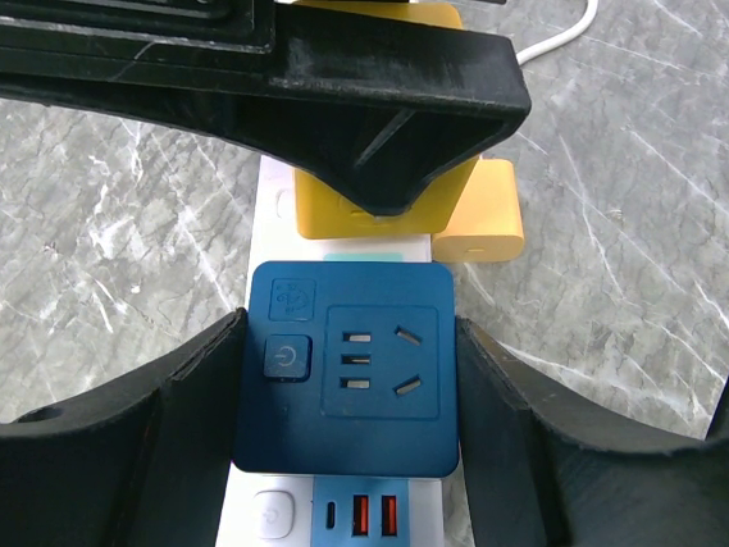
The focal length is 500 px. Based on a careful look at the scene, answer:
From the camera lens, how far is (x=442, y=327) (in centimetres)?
13.8

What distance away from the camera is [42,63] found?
0.250 ft

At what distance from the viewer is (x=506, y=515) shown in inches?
3.39

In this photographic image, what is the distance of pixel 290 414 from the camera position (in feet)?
0.43

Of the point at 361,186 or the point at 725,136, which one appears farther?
the point at 725,136

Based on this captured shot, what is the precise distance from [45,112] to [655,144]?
354 mm

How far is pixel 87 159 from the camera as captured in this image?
0.934 ft

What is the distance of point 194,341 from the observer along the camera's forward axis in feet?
0.39

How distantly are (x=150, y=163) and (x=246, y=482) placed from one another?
18.7 cm

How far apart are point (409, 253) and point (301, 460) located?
9.8cm

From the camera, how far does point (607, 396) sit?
21.7 centimetres

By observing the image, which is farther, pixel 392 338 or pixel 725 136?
pixel 725 136

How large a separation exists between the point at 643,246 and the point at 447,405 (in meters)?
0.17

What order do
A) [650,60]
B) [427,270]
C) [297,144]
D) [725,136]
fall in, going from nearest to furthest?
[297,144], [427,270], [725,136], [650,60]

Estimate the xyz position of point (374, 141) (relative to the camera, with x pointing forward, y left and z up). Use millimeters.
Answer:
(120, -2, 32)

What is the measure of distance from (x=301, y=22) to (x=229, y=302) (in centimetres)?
17.2

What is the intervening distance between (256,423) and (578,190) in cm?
20.7

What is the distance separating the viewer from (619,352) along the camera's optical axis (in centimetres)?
22.4

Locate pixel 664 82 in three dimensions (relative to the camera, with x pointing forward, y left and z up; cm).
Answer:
(28.7, -17.6, 11.2)

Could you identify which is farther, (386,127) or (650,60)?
(650,60)

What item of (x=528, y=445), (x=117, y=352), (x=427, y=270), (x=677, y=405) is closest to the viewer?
(x=528, y=445)

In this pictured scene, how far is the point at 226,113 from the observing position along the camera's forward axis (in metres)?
0.10

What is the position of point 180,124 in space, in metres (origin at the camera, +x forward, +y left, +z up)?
(0.098, 0.036, 0.029)
